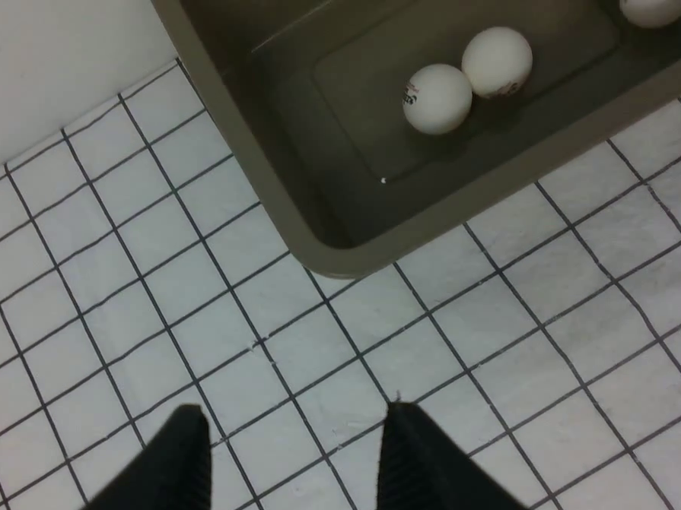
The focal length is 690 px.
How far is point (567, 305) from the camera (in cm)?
39.1
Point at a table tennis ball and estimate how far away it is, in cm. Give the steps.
Location: (437, 90)
Endpoints: (435, 135), (440, 64)
Span in pixels = sqrt((440 - 435)^2 + (135 - 64)^2) = 71 px
Physical span: about 4.0 cm
Distance from the camera = focal length * physical span / span in pixels = 690 * 4.0 / 71 = 38.9 cm
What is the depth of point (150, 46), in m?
0.451
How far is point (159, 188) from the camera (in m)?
0.461
